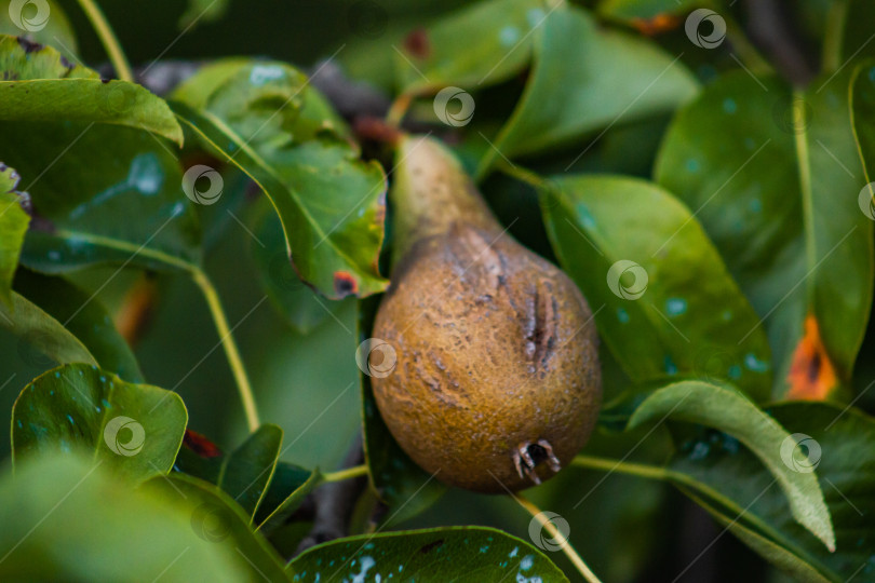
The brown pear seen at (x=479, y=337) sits 21 centimeters from the camera.
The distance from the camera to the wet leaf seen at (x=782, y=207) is 27 centimeters.
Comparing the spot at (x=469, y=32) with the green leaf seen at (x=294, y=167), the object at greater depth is the spot at (x=469, y=32).
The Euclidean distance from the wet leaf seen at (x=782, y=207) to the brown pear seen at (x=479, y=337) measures 10 centimeters.
